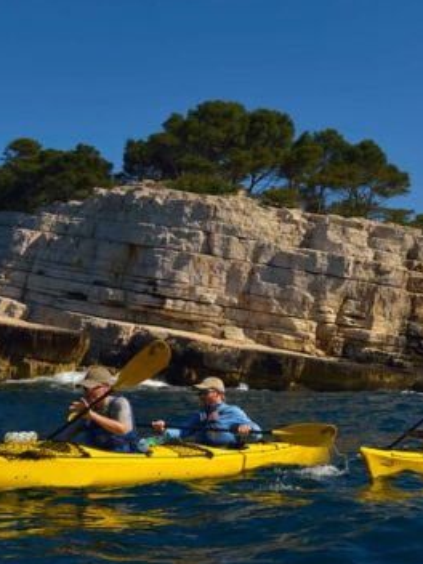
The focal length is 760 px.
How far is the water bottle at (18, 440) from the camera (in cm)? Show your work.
Opposite edges: (2, 440), (38, 439)
Physical size ≈ 39.0 cm
Size in the image = sqrt((38 - 2)^2 + (440 - 439)^2) = 36 px
Depth = focal length * physical size / size in the image = 760 * 39.0 / 36 = 823.3 cm
